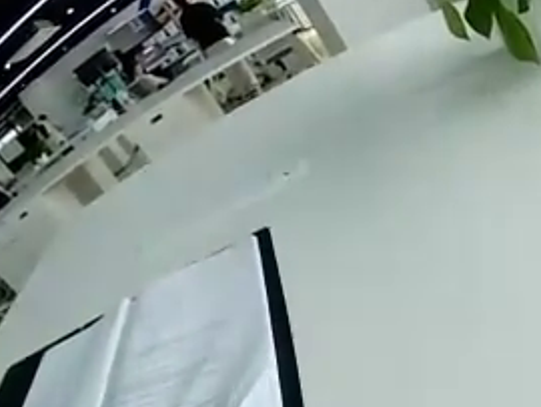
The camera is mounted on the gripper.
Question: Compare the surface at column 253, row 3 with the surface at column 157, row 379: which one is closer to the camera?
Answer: surface at column 157, row 379

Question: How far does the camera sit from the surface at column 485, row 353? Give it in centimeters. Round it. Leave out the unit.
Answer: 24

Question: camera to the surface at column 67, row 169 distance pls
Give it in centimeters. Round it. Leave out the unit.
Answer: 261

